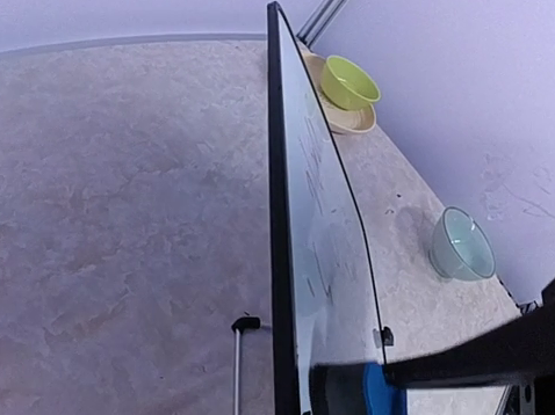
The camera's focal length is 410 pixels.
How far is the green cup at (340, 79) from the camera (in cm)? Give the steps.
Actual size ≈ 9.8 cm
Edge pixels: (325, 64), (367, 106)
Apparent size = √((367 − 325)² + (106 − 64)²) = 59 px
Depth = focal length × actual size ÷ apparent size = 410 × 9.8 ÷ 59 = 68.1 cm
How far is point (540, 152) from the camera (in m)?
0.626
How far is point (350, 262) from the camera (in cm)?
20.8
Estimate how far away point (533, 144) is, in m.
0.629
